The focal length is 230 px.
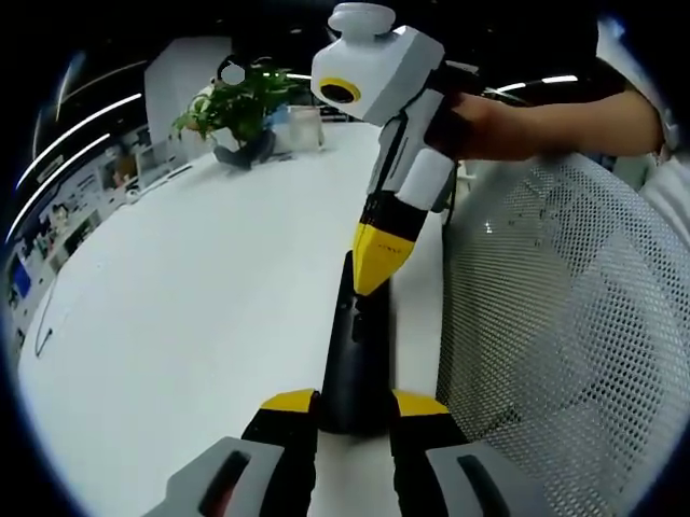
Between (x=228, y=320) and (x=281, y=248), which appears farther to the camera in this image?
(x=281, y=248)

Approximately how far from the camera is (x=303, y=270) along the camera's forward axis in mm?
210

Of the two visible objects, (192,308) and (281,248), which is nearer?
(192,308)

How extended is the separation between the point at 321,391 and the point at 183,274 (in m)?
0.21

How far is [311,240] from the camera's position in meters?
0.24

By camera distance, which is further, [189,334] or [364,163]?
[364,163]

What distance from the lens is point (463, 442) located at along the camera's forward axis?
64 mm

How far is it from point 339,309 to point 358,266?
0.123 ft

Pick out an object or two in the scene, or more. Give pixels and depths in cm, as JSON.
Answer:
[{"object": "white table", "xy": [183, 311], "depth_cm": 17.1}, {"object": "remote control", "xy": [355, 361], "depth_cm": 12.8}, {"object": "potted plant", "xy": [237, 101], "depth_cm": 41.0}]

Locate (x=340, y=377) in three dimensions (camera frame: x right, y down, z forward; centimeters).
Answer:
(-1.0, 5.9, 12.3)

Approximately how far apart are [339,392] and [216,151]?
23.42 inches

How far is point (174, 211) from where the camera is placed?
0.34 m

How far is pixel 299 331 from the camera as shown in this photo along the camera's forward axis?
0.16 m

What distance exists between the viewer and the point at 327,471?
0.09 m

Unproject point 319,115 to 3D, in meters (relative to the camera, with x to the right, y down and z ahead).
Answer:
(-0.103, -0.440, 0.509)

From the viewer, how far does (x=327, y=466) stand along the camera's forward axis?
0.09m

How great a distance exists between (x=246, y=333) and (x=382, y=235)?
12.5cm

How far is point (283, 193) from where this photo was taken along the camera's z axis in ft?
1.14
